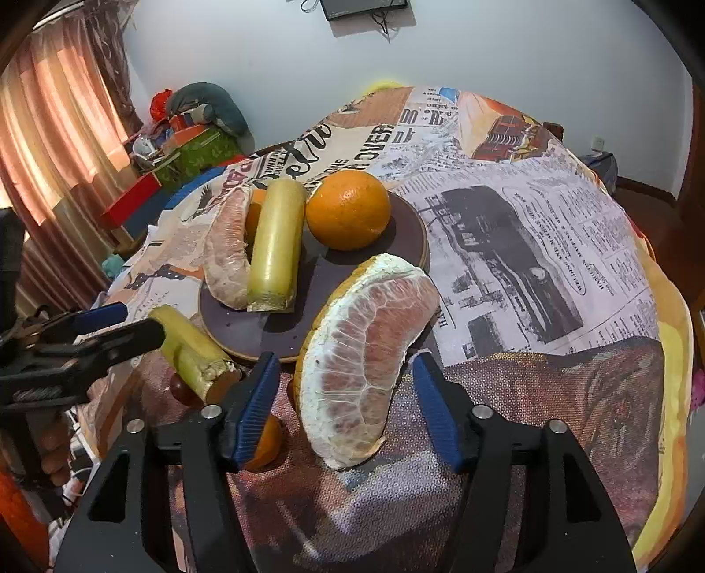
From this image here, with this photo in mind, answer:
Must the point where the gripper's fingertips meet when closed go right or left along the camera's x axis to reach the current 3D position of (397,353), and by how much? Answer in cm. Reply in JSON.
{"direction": "right", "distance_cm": 2.5}

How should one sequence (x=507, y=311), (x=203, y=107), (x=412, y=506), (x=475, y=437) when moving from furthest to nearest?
(x=203, y=107) > (x=507, y=311) > (x=412, y=506) > (x=475, y=437)

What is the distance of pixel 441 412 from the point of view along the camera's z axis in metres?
0.080

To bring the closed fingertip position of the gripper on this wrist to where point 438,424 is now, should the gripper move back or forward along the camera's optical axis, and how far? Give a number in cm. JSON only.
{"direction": "back", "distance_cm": 5.0}

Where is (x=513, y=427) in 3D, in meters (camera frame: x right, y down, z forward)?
(0.053, 0.042, 0.066)

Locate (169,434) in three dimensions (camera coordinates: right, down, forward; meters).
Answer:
(-0.053, 0.043, 0.061)

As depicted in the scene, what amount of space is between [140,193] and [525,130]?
1262 mm

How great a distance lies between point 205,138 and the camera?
1271mm

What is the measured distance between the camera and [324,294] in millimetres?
195

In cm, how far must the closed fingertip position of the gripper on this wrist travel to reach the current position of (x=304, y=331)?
5.6

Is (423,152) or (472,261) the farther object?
(423,152)

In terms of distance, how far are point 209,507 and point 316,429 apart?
0.077 metres

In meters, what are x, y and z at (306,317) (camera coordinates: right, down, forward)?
(-0.027, 0.017, 0.186)

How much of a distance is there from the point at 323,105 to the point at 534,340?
1.568m

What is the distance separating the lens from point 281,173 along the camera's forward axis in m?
0.431

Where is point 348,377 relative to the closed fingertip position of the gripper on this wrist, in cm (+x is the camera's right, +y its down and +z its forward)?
(0.0, 0.3, -0.7)

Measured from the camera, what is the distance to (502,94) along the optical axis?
931 millimetres

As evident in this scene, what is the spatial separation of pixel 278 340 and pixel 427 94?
2.001ft

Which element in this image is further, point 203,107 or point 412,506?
point 203,107

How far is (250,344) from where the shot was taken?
174 millimetres

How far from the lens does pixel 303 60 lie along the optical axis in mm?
1043

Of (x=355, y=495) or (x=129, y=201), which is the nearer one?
(x=355, y=495)

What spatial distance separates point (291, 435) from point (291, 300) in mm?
85

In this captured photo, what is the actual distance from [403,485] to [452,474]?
0.023 m

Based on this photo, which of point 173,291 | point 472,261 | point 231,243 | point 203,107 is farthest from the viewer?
point 203,107

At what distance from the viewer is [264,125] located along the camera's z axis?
140.6 cm

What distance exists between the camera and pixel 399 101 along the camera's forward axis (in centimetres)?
46.9
